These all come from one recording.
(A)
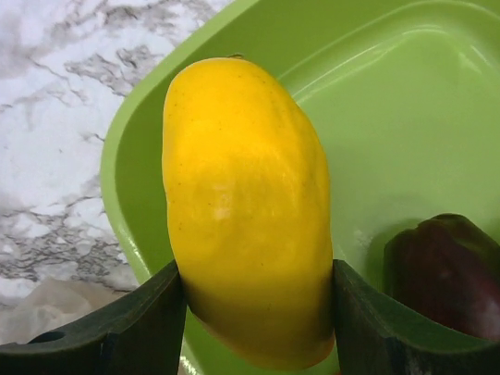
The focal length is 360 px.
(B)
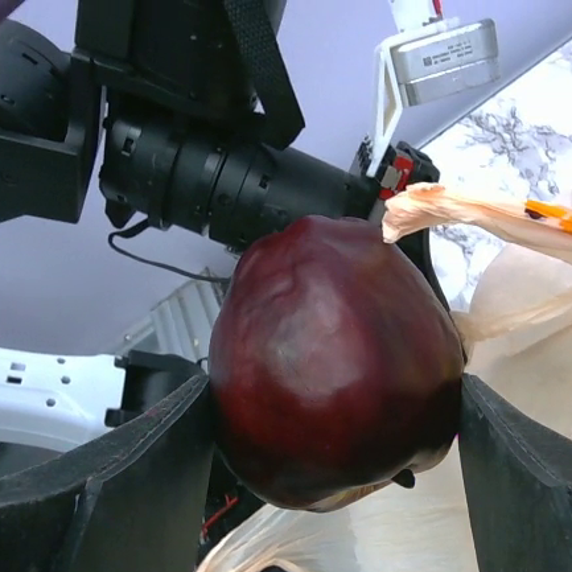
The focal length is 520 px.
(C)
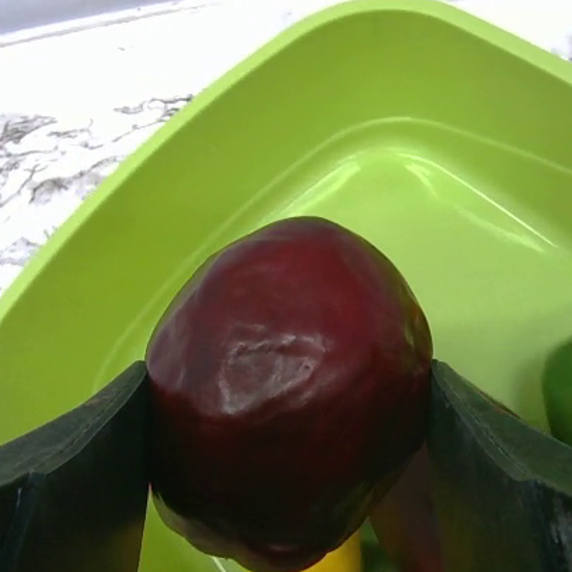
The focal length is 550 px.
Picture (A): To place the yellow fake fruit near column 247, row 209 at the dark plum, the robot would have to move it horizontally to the right in the image.
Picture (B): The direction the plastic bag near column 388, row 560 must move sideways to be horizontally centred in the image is left.
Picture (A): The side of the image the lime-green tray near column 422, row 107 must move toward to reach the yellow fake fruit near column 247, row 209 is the left.
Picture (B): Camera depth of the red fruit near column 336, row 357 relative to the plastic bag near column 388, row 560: closer.
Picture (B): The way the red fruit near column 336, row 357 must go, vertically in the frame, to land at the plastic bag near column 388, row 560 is down.
